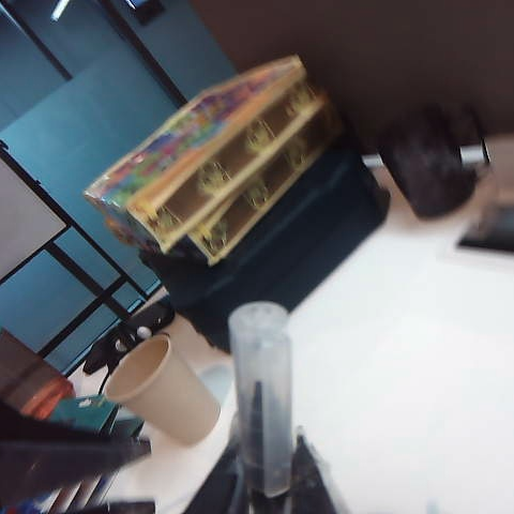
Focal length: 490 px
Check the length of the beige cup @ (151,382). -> In real life, the beige cup @ (151,382) is about 11.1 cm long.
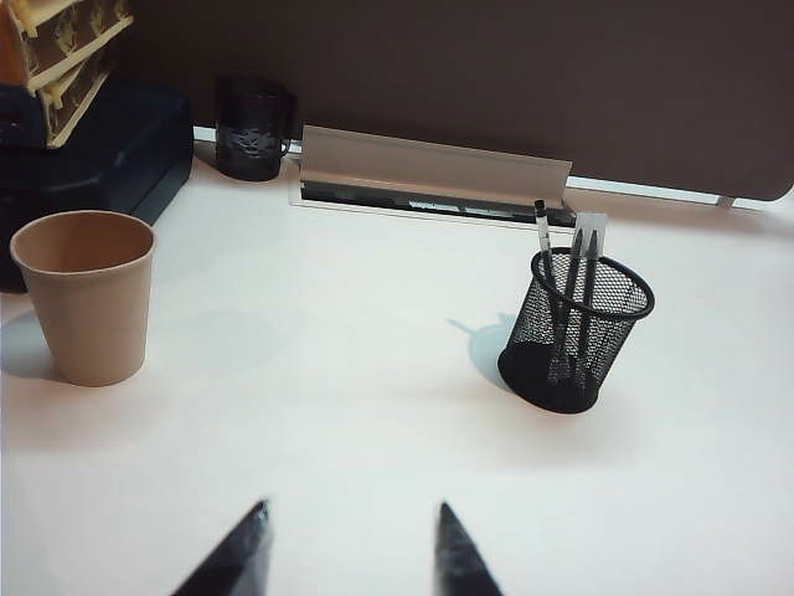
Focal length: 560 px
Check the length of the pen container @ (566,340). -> In real life, the pen container @ (566,340) is about 12.6 cm long.
